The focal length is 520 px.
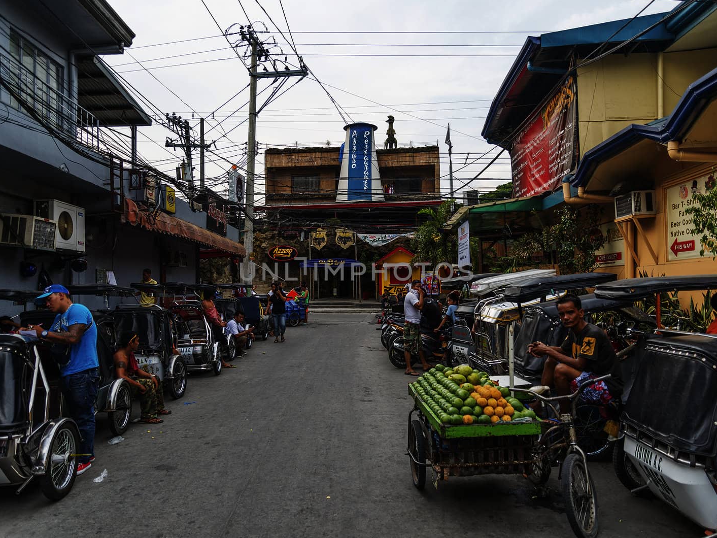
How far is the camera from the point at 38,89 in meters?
11.4

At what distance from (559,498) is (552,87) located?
12.9 m

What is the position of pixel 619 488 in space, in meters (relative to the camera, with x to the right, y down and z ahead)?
(2.49, 2.09, 4.98)

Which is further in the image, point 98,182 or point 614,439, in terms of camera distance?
point 98,182

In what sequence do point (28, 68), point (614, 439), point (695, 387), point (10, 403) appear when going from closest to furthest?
point (695, 387)
point (10, 403)
point (614, 439)
point (28, 68)

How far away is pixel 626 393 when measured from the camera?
5498mm

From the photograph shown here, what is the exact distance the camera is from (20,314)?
7806 millimetres

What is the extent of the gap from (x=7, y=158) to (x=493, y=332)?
932 centimetres

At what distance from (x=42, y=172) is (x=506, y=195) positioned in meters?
29.7

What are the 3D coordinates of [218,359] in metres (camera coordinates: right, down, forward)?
(-3.17, 2.04, 11.73)

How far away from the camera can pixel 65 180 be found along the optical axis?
1138cm

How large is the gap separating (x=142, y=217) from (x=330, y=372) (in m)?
6.12

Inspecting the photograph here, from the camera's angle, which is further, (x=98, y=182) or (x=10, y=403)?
(x=98, y=182)

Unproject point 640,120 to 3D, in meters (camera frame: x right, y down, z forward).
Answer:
(6.78, -3.57, 12.55)

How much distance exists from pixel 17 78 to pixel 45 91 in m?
1.23

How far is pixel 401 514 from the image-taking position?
4.41 meters

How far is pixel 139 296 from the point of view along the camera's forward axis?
1529 cm

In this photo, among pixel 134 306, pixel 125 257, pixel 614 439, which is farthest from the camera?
pixel 125 257

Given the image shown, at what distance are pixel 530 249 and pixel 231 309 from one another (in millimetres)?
9605

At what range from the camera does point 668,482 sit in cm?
374

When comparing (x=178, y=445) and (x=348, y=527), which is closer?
(x=348, y=527)

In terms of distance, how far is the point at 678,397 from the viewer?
12.7 feet

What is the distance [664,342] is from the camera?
4.23 metres
